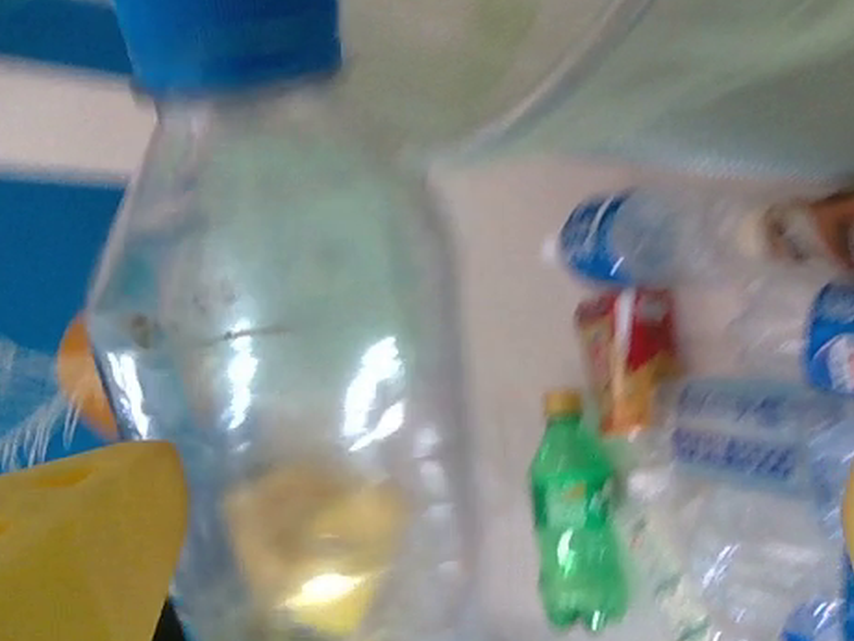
Query: Farther from the gripper's fingertips: the blue label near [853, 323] or the green bottle?
Result: the green bottle
Query: Relative to the blue label, is the yellow cap near [565, 401] farther from or closer to the camera?
Result: farther
Query: With the yellow cap near [565, 401] as the goal, is the required motion of the blue label to the left or to the right in the image?
Result: left
Query: To get the green bottle to the yellow cap near [565, 401], which way does it have to go in the frame: down or up?
Result: up
